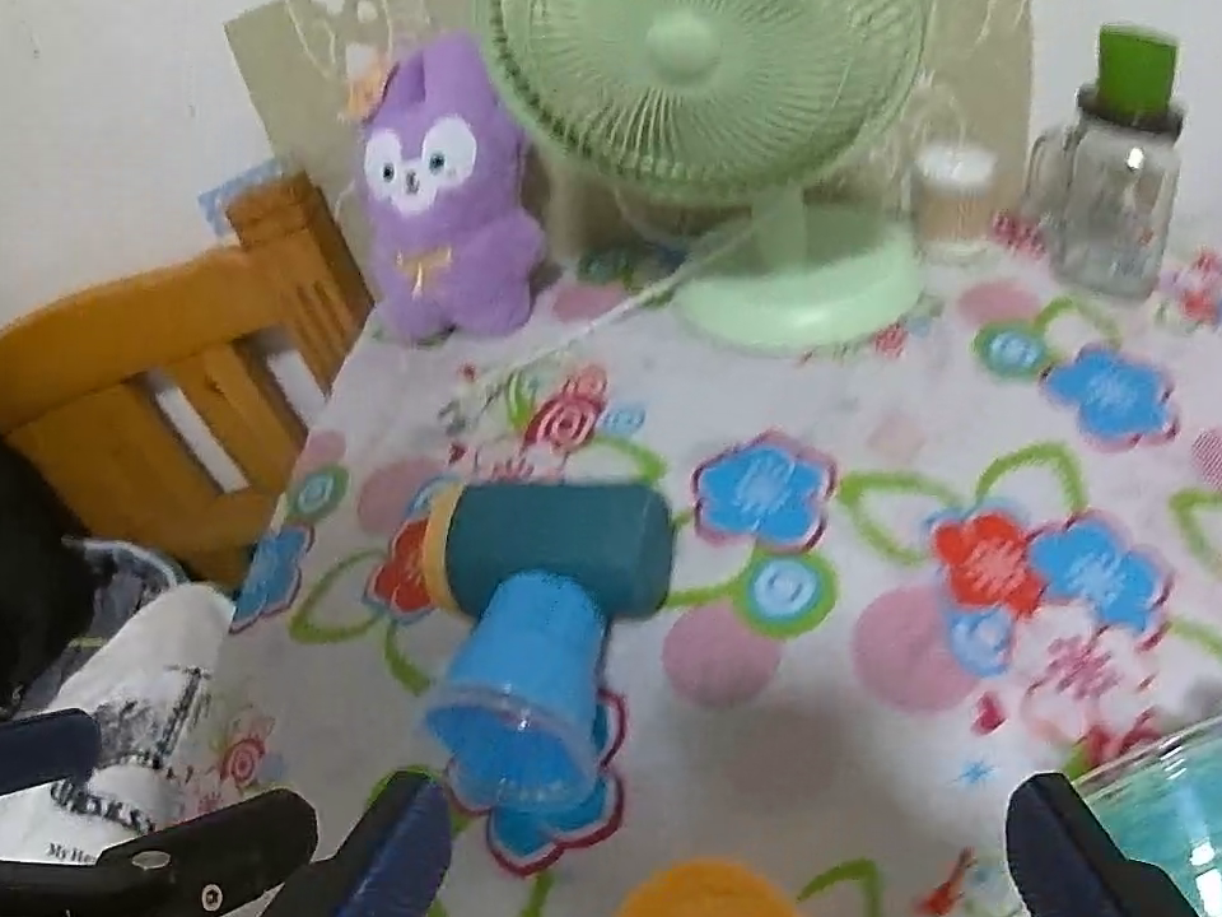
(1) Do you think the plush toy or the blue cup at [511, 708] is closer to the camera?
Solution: Going with the blue cup.
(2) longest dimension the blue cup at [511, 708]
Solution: Probably 4.0 inches.
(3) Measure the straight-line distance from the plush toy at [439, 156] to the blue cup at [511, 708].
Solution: I'd say 15.6 inches.
